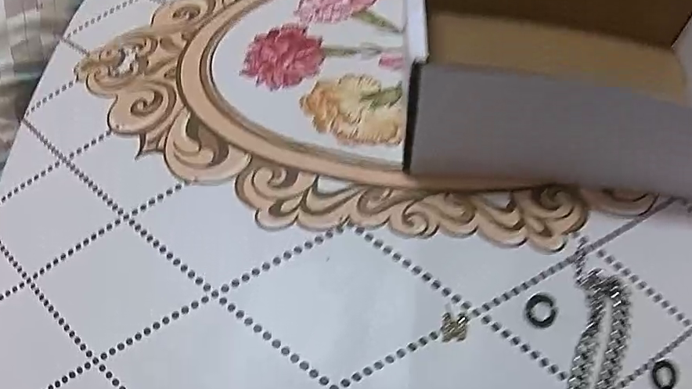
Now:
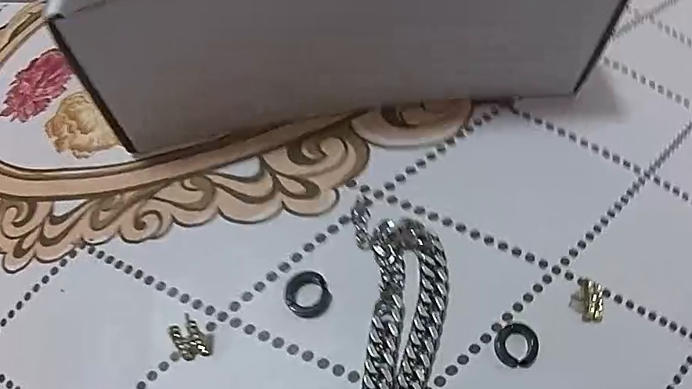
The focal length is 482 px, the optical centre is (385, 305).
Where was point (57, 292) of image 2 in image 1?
[321, 259]
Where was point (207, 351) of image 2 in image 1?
[462, 337]
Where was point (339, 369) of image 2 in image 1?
[553, 369]
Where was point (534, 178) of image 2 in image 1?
[690, 259]
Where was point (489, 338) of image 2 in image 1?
[648, 367]
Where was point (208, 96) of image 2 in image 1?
[491, 138]
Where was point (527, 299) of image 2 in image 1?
[674, 345]
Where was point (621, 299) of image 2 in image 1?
out of view
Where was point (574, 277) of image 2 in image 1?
out of view
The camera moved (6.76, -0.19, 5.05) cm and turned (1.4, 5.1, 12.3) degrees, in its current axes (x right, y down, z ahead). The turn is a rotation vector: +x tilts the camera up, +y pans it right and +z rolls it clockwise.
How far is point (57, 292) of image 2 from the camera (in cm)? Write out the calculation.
Same point in image 1: (321, 259)
Lens distortion: too large to triangulate
Estimated depth ≈ 13.8 cm
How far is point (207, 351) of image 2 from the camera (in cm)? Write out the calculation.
Same point in image 1: (462, 337)
Lens distortion: too large to triangulate
Estimated depth ≈ 13.5 cm
